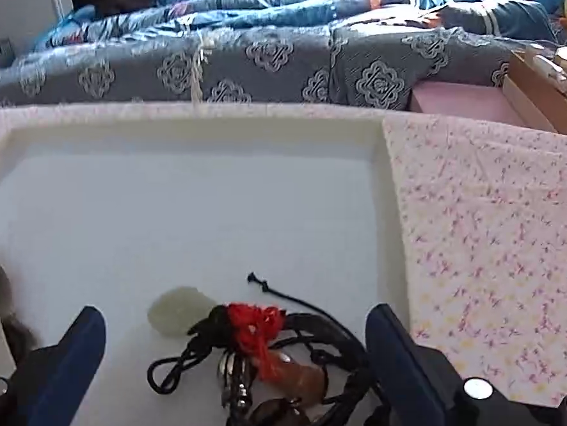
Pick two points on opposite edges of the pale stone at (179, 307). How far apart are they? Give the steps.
Real span: about 3.0 cm
Endpoints: (156, 330), (198, 290)
Span in the image = sqrt((198 - 156)^2 + (330 - 290)^2) = 58 px
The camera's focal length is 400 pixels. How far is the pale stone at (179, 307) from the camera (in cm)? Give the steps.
Depth = focal length * real span / span in the image = 400 * 3.0 / 58 = 20.7 cm
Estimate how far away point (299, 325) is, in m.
0.17
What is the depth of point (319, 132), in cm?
28.0
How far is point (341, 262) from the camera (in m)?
0.21
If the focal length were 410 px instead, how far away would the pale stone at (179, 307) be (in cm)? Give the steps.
Depth = focal length * real span / span in the image = 410 * 3.0 / 58 = 21.2 cm
